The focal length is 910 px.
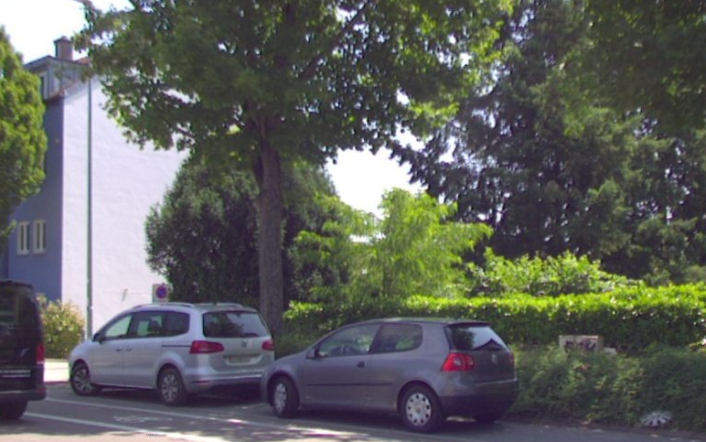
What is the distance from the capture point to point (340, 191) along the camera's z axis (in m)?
25.6

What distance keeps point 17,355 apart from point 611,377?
25.7ft

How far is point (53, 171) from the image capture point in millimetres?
34345

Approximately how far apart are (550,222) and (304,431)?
23.8 metres

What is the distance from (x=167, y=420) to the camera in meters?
13.1

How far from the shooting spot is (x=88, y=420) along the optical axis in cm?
1294

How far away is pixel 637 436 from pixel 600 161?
25077mm

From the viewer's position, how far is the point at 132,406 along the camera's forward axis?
15570 mm

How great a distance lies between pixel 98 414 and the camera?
13878 mm

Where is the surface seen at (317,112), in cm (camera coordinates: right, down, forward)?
(-72, -223, 1960)

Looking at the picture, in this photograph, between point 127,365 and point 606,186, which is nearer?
point 127,365

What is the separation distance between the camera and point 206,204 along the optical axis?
79.2 feet

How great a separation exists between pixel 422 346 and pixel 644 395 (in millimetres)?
3133

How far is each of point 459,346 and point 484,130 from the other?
24104 millimetres

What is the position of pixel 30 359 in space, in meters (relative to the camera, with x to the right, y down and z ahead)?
(-3.90, 1.63, 11.11)

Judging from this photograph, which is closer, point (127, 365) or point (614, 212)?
point (127, 365)

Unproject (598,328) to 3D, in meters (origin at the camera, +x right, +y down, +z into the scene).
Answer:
(4.69, 1.98, 17.16)

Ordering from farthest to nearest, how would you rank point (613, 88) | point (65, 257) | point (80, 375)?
point (65, 257) > point (613, 88) > point (80, 375)

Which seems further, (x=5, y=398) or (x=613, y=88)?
(x=613, y=88)

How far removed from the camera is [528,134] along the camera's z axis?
33.8 m

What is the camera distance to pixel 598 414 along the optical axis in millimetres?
12311

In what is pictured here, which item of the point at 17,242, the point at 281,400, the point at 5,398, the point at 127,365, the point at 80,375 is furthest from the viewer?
the point at 17,242

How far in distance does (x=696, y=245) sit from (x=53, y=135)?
1124 inches
